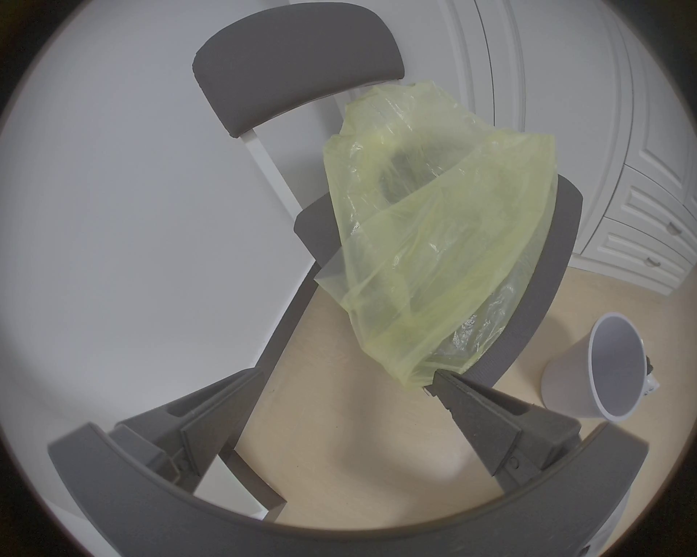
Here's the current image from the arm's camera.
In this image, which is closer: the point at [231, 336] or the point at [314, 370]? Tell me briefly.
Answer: The point at [231, 336] is closest.
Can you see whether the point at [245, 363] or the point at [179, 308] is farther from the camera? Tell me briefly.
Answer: My answer is the point at [245, 363].
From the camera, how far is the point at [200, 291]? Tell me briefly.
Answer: The camera is 420 mm from the point at [200, 291].
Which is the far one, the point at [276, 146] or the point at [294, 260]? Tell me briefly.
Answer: I think the point at [294, 260].
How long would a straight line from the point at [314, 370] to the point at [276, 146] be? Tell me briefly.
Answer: My estimate is 757 mm.
